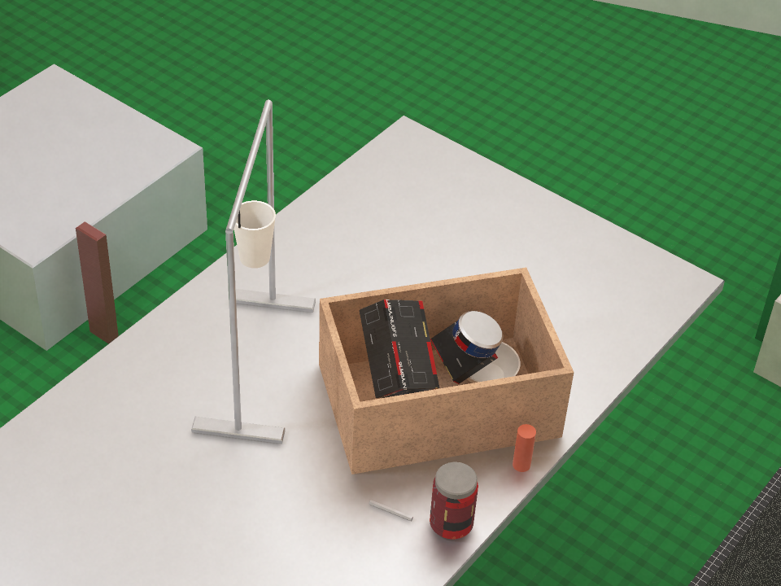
> Could you check which is nearer to the camera, the point at <778, 26> or the cylinder @ <524, 448>?
[A] the point at <778, 26>
[B] the cylinder @ <524, 448>
B
> What is the depth value of the point at <10, 408>?
[A] 7 ft
[B] 13 ft
B
> what depth is the can @ <477, 334> at
[A] 9 ft
[B] 16 ft
A
> Not the pixel distance, the real one: how far is the jar @ <454, 500> from the point at <565, 359> (feet)? Roughly is fine.
1 ft.
> Find the depth of the jar @ <454, 500>.
[A] 8 ft
[B] 13 ft
[C] 31 ft
[D] 20 ft
A
> The point at <460, 409> — depth?
[A] 9 ft
[B] 6 ft
A
> What's nearer the camera in this picture, the point at <477, 241> or the point at <565, 359>?
[A] the point at <565, 359>
[B] the point at <477, 241>
A
